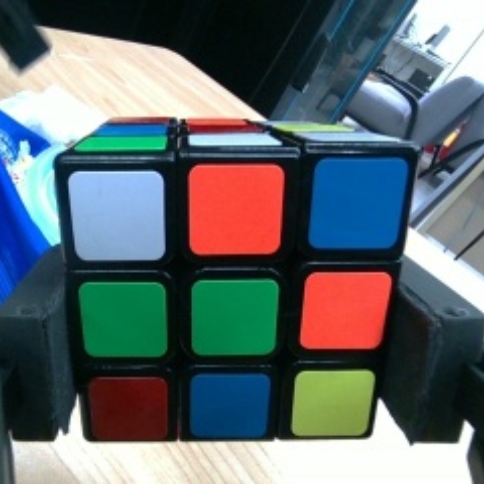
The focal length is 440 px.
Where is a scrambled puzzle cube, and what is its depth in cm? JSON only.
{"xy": [236, 293], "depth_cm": 7.6}
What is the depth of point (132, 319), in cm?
7.7
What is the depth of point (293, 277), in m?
0.07
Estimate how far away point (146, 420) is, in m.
0.08
